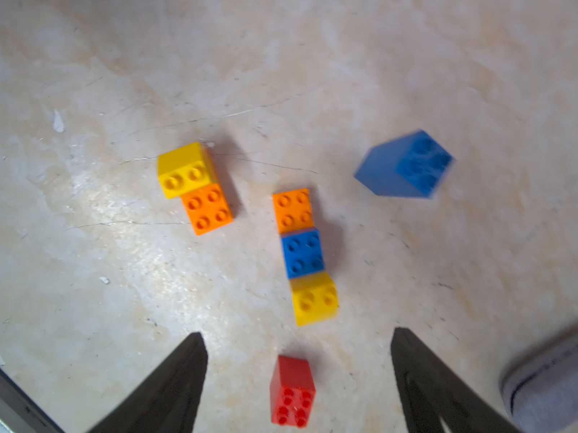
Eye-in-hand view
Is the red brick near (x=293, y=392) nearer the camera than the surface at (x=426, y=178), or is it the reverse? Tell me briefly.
The surface at (x=426, y=178) is closer.
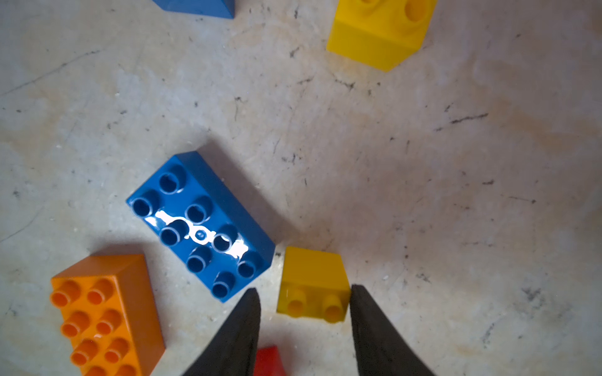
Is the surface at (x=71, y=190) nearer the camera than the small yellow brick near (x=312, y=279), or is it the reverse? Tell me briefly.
The small yellow brick near (x=312, y=279) is closer.
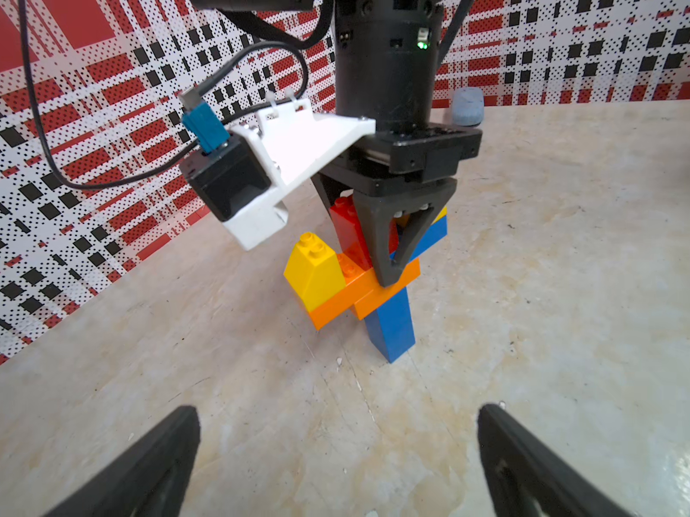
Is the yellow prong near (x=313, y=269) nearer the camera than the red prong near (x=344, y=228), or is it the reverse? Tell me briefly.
The yellow prong is closer.
